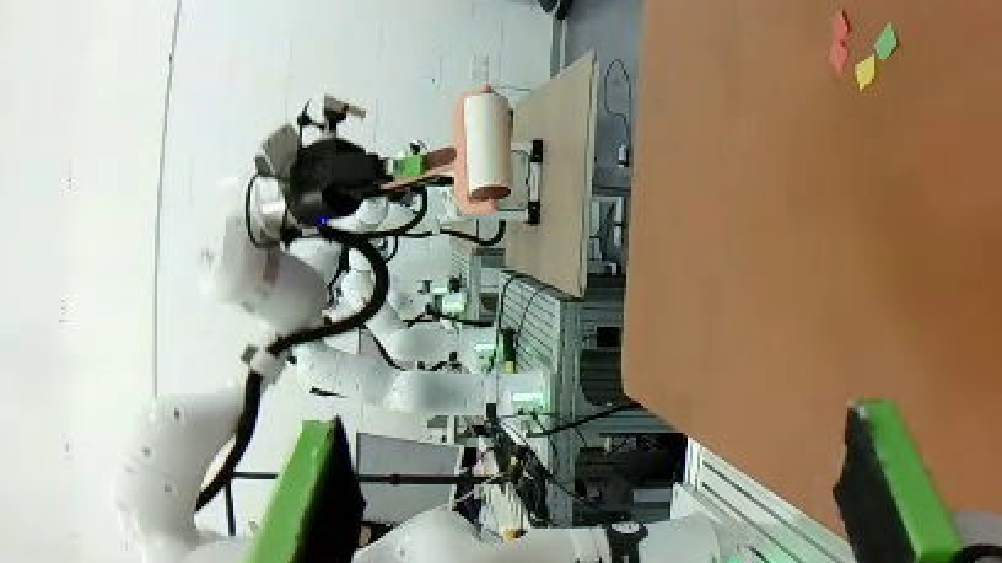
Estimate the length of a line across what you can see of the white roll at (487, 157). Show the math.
Real size ≈ 10.7 cm
Edge pixels: (487, 94), (487, 200)
Apparent size = 200 − 94 = 106 px
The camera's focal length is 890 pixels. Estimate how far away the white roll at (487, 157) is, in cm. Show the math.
Depth = focal length × real size ÷ apparent size = 890 × 10.7 ÷ 106 = 89.8 cm
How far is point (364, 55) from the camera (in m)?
3.872
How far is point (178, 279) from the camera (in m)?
3.595
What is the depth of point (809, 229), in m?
0.817
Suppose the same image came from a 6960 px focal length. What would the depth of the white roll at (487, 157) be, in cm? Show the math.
Depth = focal length × real size ÷ apparent size = 6960 × 10.7 ÷ 106 = 702.6 cm
